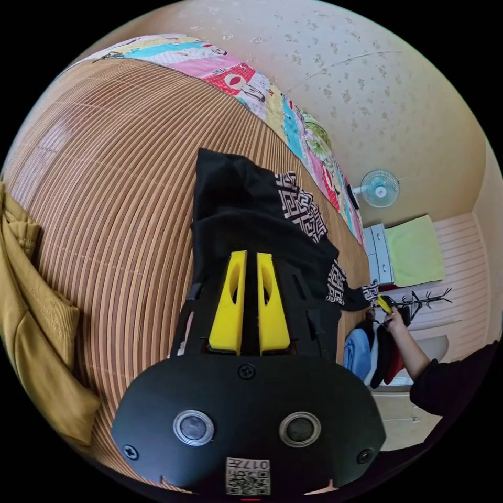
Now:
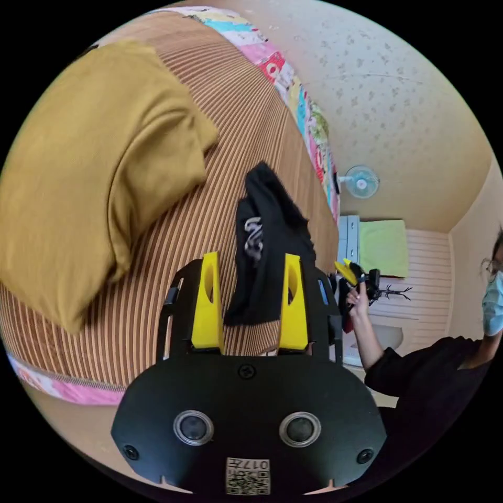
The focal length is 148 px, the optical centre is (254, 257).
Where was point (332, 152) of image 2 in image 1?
[340, 163]
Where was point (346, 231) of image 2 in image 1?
[373, 244]
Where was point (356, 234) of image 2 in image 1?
[384, 245]
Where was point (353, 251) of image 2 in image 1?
[385, 266]
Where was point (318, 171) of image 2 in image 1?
[331, 196]
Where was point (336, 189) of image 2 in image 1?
[354, 205]
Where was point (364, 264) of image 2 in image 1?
[399, 276]
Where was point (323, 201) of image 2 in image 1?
[344, 233]
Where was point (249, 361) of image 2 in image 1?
on the gripper
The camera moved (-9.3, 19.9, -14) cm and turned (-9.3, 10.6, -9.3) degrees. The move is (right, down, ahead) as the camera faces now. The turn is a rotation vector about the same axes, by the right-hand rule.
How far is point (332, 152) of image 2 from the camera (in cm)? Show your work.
In image 1: (340, 163)
Lens distortion: too large to triangulate
Estimated depth ≈ 124.8 cm
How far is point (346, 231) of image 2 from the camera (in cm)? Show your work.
In image 1: (373, 244)
Lens distortion: too large to triangulate
Estimated depth ≈ 216.6 cm
